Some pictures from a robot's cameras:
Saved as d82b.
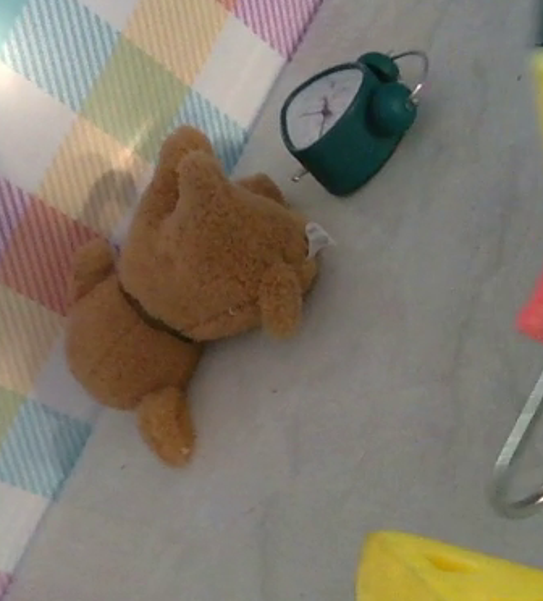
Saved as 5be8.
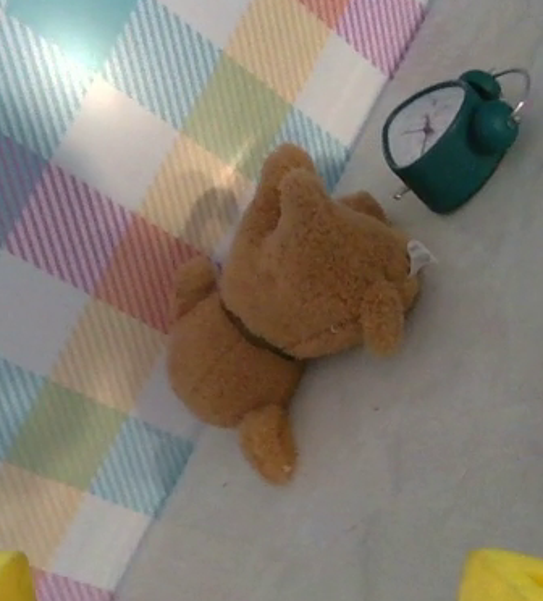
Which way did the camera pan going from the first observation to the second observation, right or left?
Left
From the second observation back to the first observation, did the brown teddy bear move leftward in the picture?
Yes
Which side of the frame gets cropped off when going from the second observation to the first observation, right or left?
Left
